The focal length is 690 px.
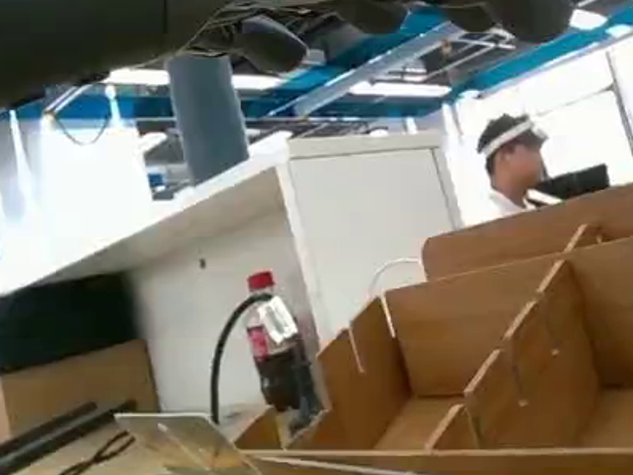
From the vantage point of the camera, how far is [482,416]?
0.195m

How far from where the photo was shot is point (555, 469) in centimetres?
14.4

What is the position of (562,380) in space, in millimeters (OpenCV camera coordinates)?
(81, 47, 222)

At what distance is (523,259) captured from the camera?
0.276m

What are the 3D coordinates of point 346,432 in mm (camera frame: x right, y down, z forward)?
(13, 79, 282)

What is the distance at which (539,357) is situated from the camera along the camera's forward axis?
216mm

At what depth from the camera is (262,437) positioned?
267 mm

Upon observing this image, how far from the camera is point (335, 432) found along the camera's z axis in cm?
27.9

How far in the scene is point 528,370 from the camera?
21.2cm

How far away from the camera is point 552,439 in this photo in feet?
0.699

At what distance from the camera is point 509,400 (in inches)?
8.02
